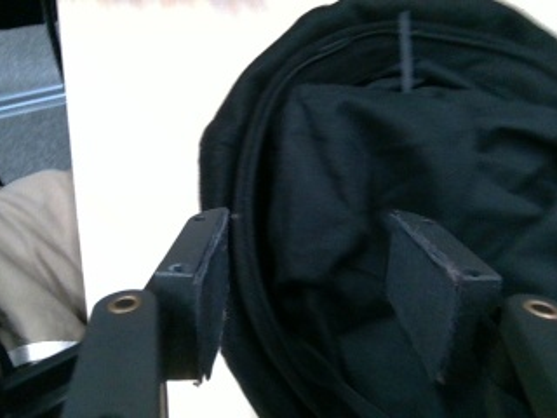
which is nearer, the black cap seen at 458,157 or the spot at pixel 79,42 Should be the black cap seen at 458,157.
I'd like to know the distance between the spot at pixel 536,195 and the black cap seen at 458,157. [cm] Roughly 4.5 centimeters.
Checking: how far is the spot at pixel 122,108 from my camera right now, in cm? Somewhere near 23.3 centimeters.
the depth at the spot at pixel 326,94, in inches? 6.6 inches from the camera.
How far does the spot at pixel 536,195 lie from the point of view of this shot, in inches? Looks like 7.0 inches.
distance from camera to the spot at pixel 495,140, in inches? About 7.1 inches.
